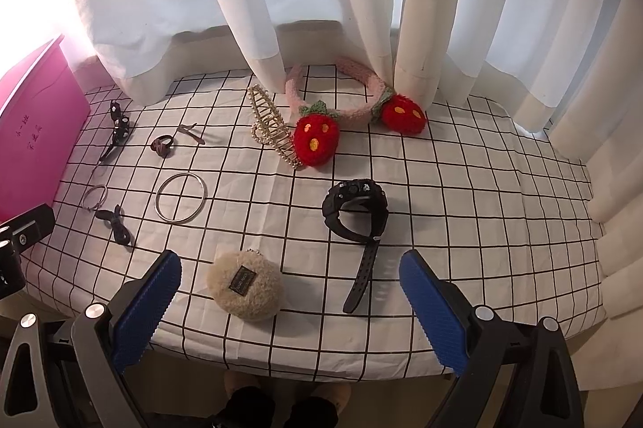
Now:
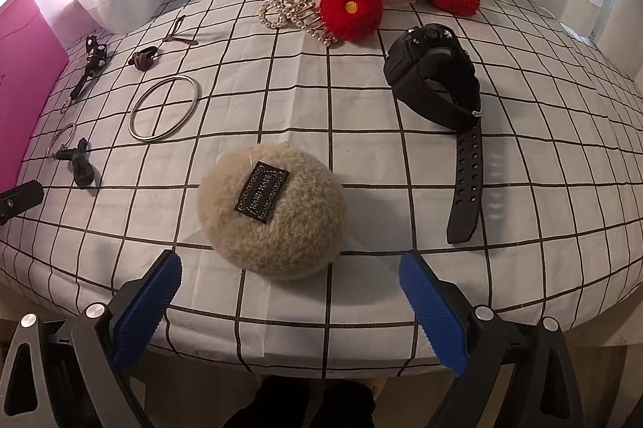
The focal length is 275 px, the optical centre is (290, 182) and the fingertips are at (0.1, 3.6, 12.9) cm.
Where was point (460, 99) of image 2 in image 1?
[374, 222]
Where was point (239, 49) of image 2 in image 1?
[234, 159]
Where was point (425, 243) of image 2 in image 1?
[329, 310]
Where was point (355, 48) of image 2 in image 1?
[313, 172]
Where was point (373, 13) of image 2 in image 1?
[329, 149]
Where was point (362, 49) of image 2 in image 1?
[318, 173]
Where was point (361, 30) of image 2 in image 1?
[318, 162]
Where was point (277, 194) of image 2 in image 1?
[249, 283]
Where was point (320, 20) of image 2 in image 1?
[292, 148]
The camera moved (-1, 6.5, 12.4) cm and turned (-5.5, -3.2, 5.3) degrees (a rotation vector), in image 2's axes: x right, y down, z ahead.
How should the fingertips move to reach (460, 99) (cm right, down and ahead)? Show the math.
Same point in image 1: (374, 222)
Lens distortion: too large to triangulate
Depth by eye ~ 16.0 cm
Right of the camera ~ 12.0 cm
Down from the camera ~ -5.9 cm
Offset = (right, down, depth) - fingertips = (12.0, -5.9, 16.0) - (0.1, 3.6, 12.9) = (11.9, -9.5, 3.1) cm
Between the fingers? no
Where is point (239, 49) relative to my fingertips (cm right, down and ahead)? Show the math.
Same point in image 1: (234, 159)
Lens distortion: too large to triangulate
Depth by eye ~ 22.7 cm
Right of the camera ~ -4.7 cm
Down from the camera ~ -12.2 cm
Offset = (right, down, depth) - fingertips = (-4.7, -12.2, 22.7) - (0.1, 3.6, 12.9) = (-4.8, -15.8, 9.8) cm
Between the fingers? no
